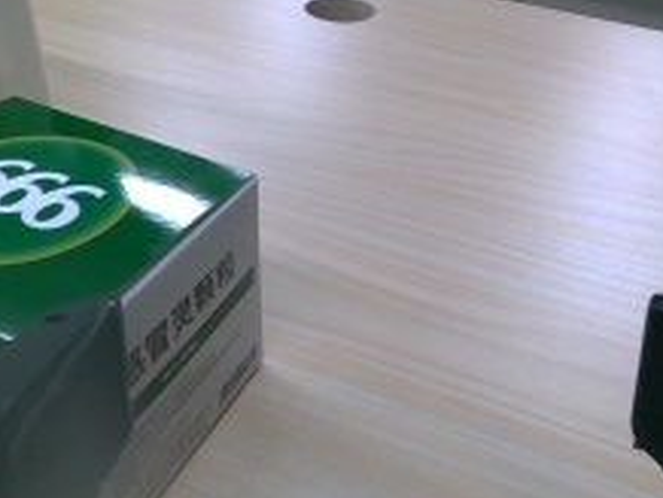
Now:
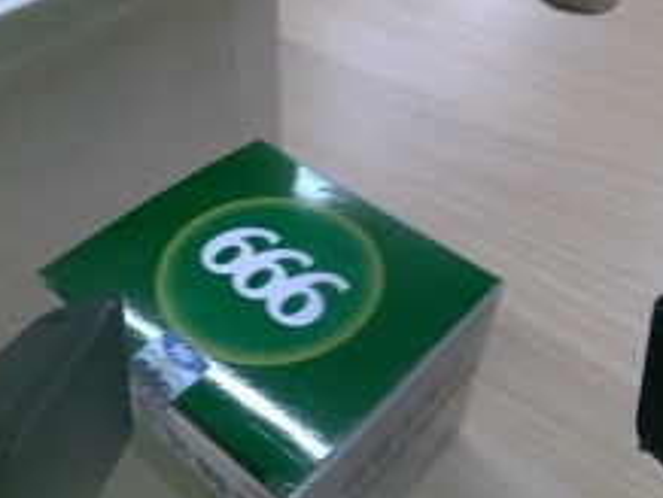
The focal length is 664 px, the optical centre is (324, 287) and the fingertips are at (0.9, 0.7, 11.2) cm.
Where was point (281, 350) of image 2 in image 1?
[34, 249]
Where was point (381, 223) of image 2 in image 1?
[138, 145]
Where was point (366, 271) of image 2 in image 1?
[122, 180]
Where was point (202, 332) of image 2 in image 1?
out of view
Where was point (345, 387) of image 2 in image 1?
[101, 269]
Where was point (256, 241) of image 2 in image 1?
[10, 169]
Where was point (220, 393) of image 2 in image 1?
out of view
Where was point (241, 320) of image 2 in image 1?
out of view
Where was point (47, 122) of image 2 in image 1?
out of view
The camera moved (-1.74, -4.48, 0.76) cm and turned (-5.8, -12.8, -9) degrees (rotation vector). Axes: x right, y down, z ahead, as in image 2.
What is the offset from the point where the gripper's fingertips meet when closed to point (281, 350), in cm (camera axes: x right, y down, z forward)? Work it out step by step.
In image 1: (34, 249)
Lens distortion: small
Corrected for the turn = (34, 249) rotated by (5.8, 12.8, 9) degrees = (208, 154)
Parallax in y = 154 - 350 = -196 px
Pixels from centre = 154 - 287 = -133 px
Depth = (focal length * move down - pixels from centre * move ahead) / parallax = (664 * (-4.48) - (-133) * 0.76) / (-196) = (-2974.72 - (-101.08)) / (-196) = -2873.64 / (-196) = 14.7 cm
Right of the camera = (x - centre x) * depth / focal length = (281 - 324) * 14.7 / 664 = -1.0 cm
Down from the camera = (y - centre y) * depth / focal length = (350 - 287) * 14.7 / 664 = 1.4 cm
From the fingertips = (right, down, depth) - fingertips = (-1.0, 1.4, 14.7) - (0.9, 0.7, 11.2) = (-1.9, 0.7, 3.5) cm
If I closed now, would that point be between the fingertips? no
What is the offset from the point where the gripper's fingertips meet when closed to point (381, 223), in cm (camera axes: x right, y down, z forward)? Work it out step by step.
In image 1: (138, 145)
Lens distortion: small
Corrected for the turn = (138, 145) rotated by (5.8, 12.8, 9) degrees = (317, 63)
Parallax in y = 63 - 223 = -160 px
Pixels from centre = 63 - 287 = -224 px
Depth = (focal length * move down - pixels from centre * move ahead) / parallax = (664 * (-4.48) - (-224) * 0.76) / (-160) = (-2974.72 - (-170.24)) / (-160) = -2804.48 / (-160) = 17.5 cm
Right of the camera = (x - centre x) * depth / focal length = (381 - 324) * 17.5 / 664 = 1.5 cm
Down from the camera = (y - centre y) * depth / focal length = (223 - 287) * 17.5 / 664 = -1.7 cm
From the fingertips = (right, down, depth) - fingertips = (1.5, -1.7, 17.5) - (0.9, 0.7, 11.2) = (0.6, -2.4, 6.3) cm
If I closed now, would that point be between the fingertips? no
